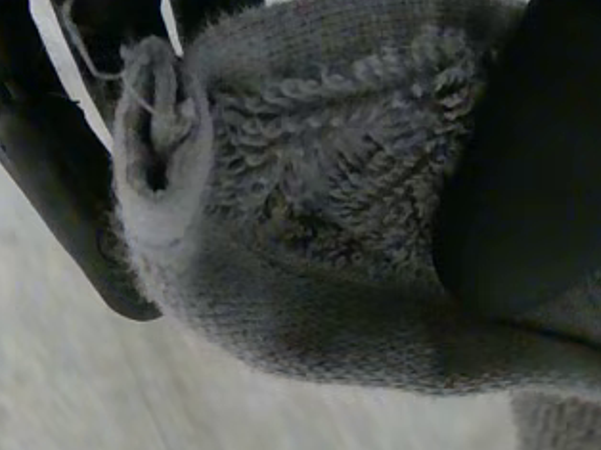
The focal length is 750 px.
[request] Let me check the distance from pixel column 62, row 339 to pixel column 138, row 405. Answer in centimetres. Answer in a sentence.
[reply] The distance from pixel column 62, row 339 to pixel column 138, row 405 is 8.8 cm.
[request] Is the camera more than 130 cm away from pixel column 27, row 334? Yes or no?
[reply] No
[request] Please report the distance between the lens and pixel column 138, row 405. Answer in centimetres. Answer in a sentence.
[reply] From the lens, pixel column 138, row 405 is about 66.0 cm away.
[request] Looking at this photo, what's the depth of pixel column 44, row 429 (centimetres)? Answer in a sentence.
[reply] Seen from the camera, pixel column 44, row 429 lies at a depth of 62.9 cm.
